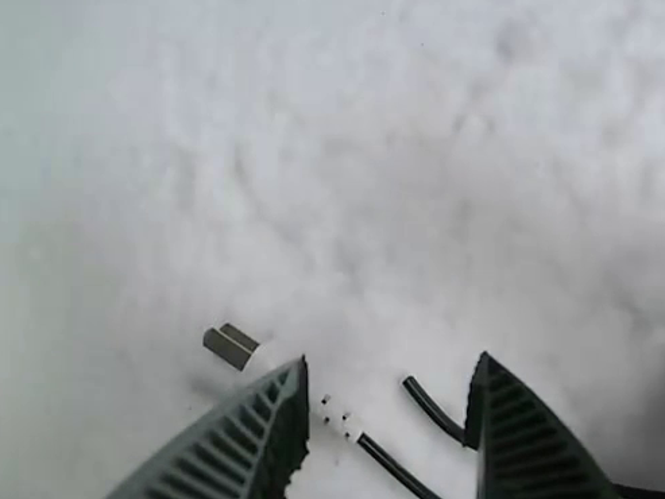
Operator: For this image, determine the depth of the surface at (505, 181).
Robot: 19 cm
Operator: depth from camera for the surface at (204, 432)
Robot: 10 cm
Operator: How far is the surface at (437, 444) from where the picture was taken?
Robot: 17 cm
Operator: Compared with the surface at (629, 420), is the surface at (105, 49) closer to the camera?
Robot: no
